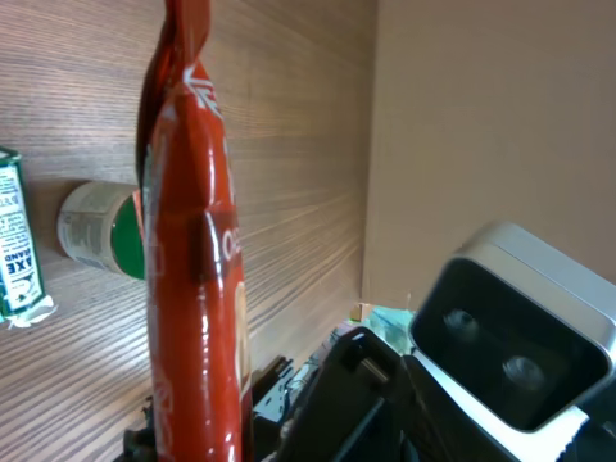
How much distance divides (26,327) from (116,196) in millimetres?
112

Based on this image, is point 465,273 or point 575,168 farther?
point 575,168

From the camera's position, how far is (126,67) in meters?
0.335

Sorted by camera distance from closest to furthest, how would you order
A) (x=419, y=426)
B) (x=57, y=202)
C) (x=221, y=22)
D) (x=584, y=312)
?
(x=419, y=426)
(x=584, y=312)
(x=57, y=202)
(x=221, y=22)

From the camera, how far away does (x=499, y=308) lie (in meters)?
0.106

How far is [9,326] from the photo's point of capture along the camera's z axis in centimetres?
28.0

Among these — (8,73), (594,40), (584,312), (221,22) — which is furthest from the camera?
(594,40)

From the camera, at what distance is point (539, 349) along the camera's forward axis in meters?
0.102

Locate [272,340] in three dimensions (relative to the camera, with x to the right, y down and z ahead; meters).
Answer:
(-0.052, 0.163, 0.620)

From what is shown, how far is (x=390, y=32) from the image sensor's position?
2.782ft

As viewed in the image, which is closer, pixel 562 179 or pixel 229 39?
pixel 229 39

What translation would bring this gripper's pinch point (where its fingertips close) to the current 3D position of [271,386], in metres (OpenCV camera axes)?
(-0.052, 0.184, 0.487)

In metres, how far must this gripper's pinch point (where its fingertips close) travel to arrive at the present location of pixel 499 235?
0.062

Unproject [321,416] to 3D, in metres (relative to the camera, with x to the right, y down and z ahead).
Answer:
(0.004, 0.054, 0.120)

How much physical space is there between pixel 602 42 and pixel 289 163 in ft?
1.977

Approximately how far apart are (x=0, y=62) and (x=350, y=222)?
2.179 feet

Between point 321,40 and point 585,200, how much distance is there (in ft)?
1.841

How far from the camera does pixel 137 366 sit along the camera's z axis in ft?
1.274

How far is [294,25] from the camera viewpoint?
554 millimetres

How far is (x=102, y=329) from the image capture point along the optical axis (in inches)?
13.64

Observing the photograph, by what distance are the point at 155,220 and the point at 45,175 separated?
273 millimetres

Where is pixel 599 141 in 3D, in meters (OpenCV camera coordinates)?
(0.527, -0.161, 0.730)

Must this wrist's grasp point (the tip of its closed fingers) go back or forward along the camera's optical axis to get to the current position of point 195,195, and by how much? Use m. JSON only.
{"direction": "back", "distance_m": 0.029}

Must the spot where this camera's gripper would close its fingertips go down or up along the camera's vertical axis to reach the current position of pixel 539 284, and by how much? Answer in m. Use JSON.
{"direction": "up", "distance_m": 0.021}

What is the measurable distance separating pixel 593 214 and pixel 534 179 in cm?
12.3

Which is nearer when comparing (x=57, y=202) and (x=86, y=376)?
(x=57, y=202)

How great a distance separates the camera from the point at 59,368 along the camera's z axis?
0.317 m
